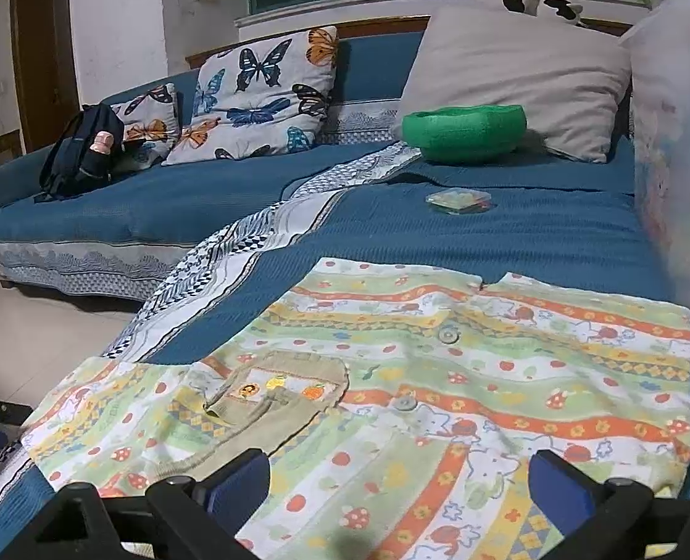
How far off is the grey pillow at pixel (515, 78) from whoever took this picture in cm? ~101.6 centimetres.
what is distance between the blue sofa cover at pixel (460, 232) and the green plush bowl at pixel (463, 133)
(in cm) ~42.4 centimetres.
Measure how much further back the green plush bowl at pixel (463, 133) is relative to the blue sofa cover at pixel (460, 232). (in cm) ~34.1 centimetres.
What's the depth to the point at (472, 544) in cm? ~15.4 centimetres.
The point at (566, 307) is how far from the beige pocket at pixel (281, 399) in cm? ~21.5 centimetres.
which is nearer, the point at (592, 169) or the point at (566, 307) The point at (566, 307).
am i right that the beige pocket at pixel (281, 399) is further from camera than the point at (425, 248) No.
